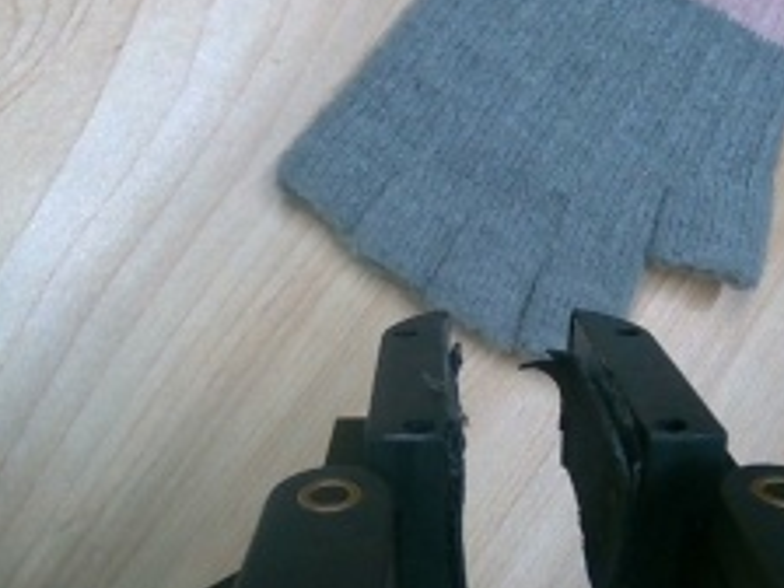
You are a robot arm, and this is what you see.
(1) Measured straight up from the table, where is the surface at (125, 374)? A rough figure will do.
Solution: about 0 centimetres
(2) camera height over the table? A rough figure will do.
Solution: about 18 centimetres
